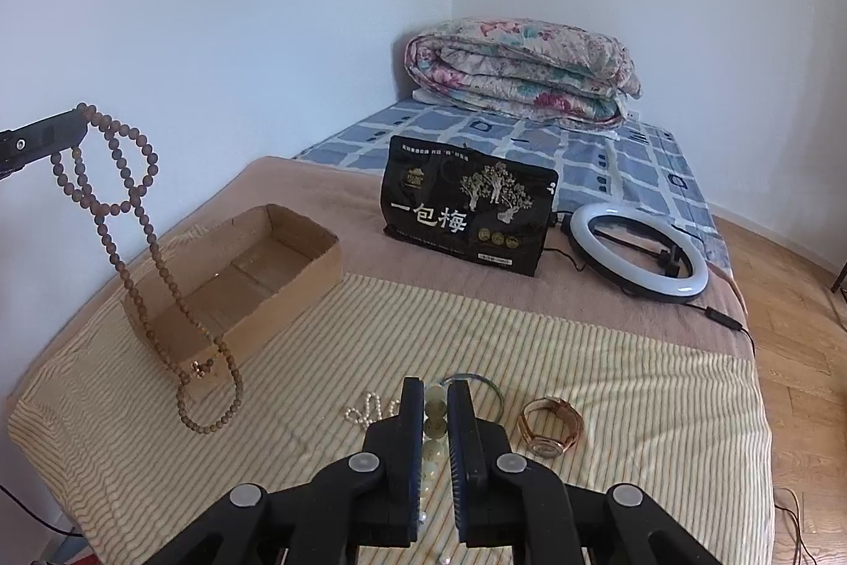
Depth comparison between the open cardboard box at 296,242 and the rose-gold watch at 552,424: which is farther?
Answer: The open cardboard box
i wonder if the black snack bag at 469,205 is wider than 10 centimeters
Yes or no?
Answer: Yes
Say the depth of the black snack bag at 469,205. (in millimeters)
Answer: 496 millimeters
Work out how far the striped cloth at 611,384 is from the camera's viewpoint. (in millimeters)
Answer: 369 millimeters
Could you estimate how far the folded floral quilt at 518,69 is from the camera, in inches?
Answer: 39.5 inches
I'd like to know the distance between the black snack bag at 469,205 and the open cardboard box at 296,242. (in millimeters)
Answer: 247 millimeters
